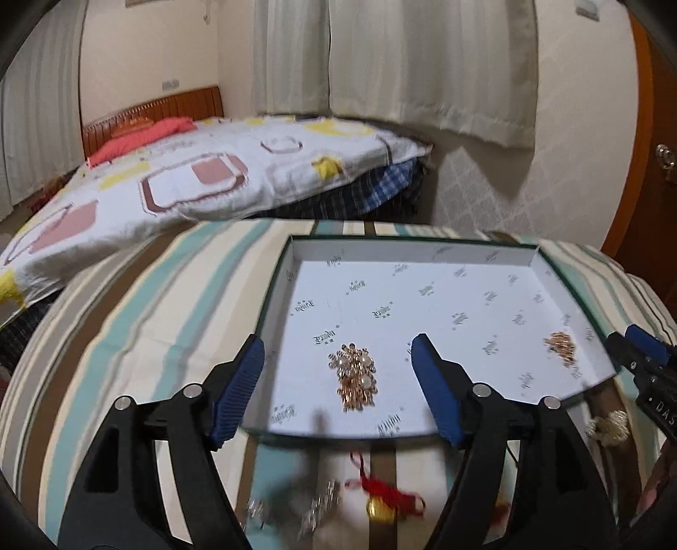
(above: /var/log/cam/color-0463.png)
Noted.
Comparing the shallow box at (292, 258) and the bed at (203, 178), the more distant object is the bed.
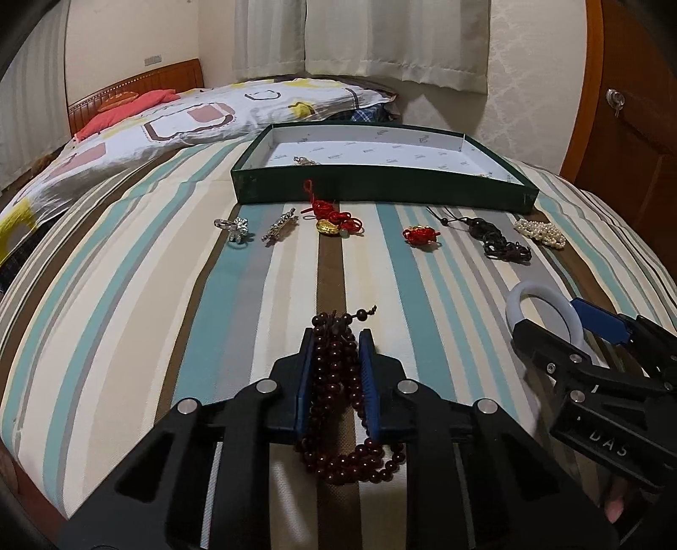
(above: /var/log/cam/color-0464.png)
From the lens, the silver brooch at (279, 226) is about 0.194 metres away.
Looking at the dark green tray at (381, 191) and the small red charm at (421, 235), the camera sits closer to the small red charm.
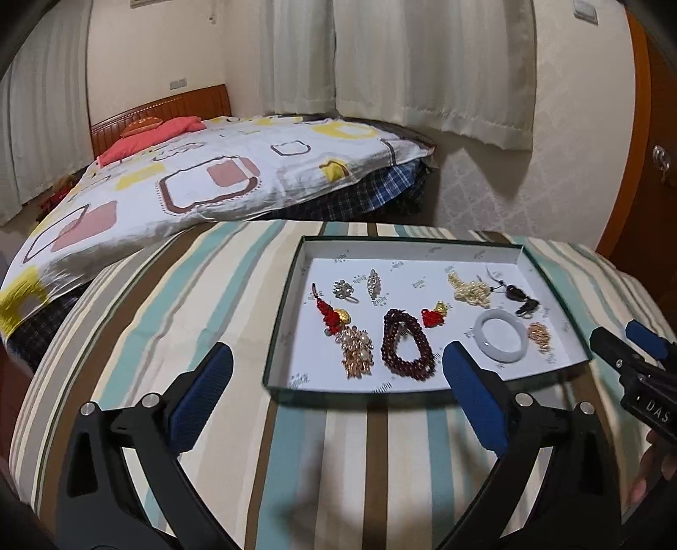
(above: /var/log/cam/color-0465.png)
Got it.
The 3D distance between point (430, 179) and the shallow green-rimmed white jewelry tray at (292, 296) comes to 0.917 metres.
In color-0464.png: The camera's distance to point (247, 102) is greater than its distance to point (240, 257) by 0.475 metres.
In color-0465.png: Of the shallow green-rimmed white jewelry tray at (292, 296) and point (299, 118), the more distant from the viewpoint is point (299, 118).
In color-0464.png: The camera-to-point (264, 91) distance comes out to 0.745 metres.
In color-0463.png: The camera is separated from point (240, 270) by 0.290 metres.
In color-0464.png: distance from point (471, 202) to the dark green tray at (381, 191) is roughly 0.099 metres
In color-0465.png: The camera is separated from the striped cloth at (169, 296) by 0.295 metres.
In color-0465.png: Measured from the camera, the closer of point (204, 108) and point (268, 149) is point (268, 149).
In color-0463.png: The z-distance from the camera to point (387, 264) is 0.299 metres.
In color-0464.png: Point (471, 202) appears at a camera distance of 0.240 metres.
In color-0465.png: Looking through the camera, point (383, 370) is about 0.224 metres away.
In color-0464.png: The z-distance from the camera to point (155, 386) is 0.104 metres.
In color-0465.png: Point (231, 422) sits 0.181 metres from the camera.
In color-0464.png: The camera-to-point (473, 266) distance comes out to 0.179 metres.
